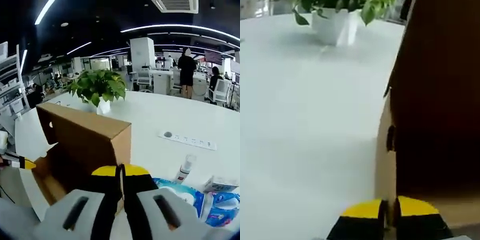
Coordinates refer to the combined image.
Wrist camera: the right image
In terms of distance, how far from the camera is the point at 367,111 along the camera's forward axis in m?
0.300

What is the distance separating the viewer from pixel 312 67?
395 mm

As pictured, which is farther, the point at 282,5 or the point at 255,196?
the point at 282,5

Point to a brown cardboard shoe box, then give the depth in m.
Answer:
[471, 205], 0.165 m

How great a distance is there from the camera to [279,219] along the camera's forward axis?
0.155 m

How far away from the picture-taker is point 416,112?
220mm

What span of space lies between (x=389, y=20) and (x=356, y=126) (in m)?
3.049

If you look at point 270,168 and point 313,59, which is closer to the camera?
point 270,168

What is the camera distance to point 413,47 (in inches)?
6.56

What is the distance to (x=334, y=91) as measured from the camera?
332 mm

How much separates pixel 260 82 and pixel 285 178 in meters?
0.252

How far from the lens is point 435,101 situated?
0.671 feet

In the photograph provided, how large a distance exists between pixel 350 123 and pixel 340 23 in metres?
0.352

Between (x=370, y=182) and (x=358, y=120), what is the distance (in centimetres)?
11.3

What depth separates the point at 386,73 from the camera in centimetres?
41.2

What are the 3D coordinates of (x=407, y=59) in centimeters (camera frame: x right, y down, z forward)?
(5.2, -6.9, 17.7)

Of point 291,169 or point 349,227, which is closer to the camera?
point 349,227

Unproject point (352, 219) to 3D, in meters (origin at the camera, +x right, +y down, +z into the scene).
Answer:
(-0.006, 0.054, 0.080)
